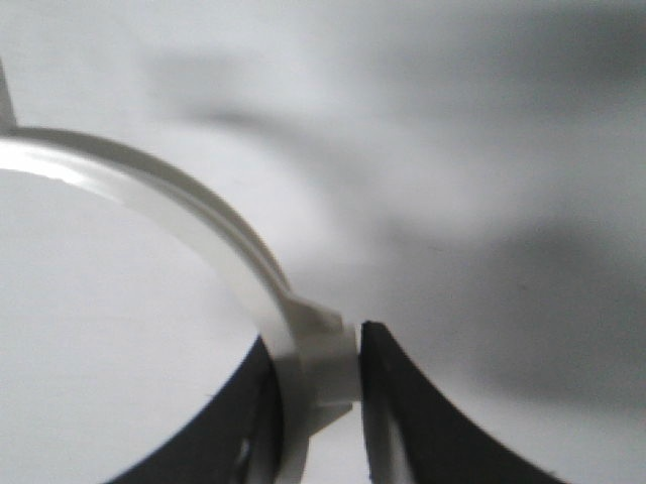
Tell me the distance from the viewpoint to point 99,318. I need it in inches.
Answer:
7.2in
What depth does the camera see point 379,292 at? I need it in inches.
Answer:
6.6in
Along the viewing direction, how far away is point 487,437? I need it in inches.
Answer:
2.8in
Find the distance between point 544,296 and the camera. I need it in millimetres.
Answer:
160mm
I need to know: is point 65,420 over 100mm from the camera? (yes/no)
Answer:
yes
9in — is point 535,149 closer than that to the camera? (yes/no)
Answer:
yes
